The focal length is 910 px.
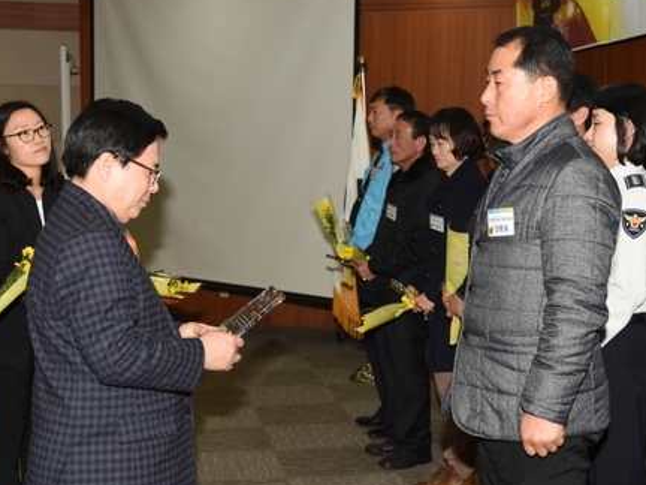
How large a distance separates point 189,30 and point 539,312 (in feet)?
17.3

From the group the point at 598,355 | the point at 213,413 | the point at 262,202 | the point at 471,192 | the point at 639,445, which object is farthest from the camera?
the point at 262,202

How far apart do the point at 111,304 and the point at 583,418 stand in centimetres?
110

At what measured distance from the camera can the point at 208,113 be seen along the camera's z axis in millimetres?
6789

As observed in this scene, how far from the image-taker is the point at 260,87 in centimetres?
652

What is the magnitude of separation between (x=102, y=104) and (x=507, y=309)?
1.03 meters

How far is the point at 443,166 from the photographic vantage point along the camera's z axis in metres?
3.93

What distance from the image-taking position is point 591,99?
285 centimetres

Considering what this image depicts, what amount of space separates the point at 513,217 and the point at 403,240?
84.0 inches

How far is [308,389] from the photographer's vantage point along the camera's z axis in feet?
18.9

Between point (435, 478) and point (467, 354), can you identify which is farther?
point (435, 478)

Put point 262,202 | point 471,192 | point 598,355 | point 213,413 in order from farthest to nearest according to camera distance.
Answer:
1. point 262,202
2. point 213,413
3. point 471,192
4. point 598,355

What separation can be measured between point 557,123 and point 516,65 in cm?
17

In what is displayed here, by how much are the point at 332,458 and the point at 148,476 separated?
264 cm

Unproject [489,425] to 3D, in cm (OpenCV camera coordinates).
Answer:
(39, 43, 213)

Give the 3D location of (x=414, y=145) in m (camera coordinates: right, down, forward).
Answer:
(0.44, -0.46, 4.34)

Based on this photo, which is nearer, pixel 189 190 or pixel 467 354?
pixel 467 354

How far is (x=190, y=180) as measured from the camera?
273 inches

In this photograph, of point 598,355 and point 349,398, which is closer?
point 598,355

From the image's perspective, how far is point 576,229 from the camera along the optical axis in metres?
2.01

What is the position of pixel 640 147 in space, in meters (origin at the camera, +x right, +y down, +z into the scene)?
(0.99, -0.30, 2.83)

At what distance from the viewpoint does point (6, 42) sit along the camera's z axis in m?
9.14

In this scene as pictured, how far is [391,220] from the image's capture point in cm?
439
